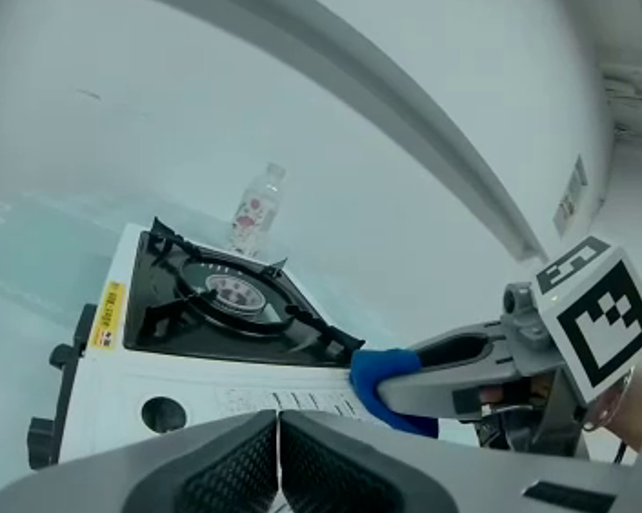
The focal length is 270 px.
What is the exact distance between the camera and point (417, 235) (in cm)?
132.8

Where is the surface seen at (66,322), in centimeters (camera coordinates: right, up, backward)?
(-24.4, -6.2, -19.1)

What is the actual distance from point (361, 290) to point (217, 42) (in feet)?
3.683

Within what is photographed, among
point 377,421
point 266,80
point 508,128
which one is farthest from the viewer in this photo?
point 508,128

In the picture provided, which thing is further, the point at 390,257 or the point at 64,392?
the point at 390,257

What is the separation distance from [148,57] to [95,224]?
0.575m

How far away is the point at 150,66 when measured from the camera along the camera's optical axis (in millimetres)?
621

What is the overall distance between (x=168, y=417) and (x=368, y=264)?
1.184 meters

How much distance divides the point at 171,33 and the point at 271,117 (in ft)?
1.321

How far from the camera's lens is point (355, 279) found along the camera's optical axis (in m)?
1.252

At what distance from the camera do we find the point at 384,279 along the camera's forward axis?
1.337m

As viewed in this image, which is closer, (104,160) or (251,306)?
(251,306)

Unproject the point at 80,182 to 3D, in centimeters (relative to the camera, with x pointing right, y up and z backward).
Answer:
(-72.3, 24.6, -64.0)

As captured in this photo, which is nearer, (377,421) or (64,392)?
(64,392)

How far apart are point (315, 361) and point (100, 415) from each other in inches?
6.64

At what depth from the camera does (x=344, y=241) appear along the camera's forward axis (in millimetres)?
1150

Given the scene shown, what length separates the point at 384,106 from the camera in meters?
0.998

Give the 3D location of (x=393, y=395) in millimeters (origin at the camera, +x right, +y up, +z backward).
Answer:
(56, -101, -189)

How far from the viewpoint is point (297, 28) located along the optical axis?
2.487ft

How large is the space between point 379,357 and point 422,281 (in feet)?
4.497

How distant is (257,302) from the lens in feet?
0.901

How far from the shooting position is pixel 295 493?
0.267ft

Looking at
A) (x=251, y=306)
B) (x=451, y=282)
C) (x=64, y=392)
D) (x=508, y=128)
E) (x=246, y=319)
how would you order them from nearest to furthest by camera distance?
(x=64, y=392), (x=246, y=319), (x=251, y=306), (x=508, y=128), (x=451, y=282)
